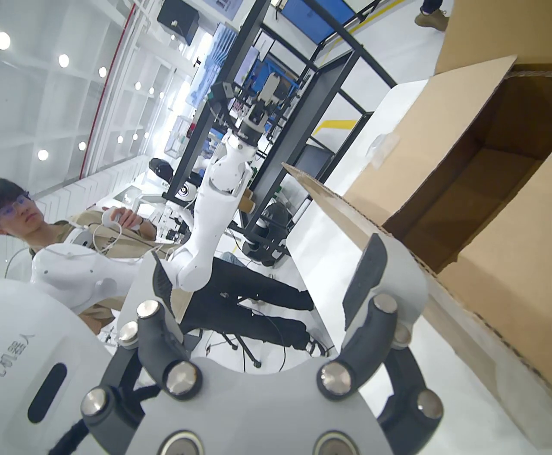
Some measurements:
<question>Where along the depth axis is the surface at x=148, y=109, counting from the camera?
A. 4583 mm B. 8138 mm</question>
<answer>A</answer>
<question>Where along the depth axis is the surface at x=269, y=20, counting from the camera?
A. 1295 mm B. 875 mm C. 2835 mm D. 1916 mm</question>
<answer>C</answer>
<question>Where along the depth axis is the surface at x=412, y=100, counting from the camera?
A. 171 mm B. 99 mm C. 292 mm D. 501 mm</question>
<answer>D</answer>
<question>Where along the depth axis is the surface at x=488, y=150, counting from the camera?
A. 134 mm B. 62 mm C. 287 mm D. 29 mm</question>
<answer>C</answer>
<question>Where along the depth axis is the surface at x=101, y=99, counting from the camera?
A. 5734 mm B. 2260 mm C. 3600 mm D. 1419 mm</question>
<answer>C</answer>
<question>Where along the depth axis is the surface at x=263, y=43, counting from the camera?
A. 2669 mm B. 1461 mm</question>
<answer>A</answer>
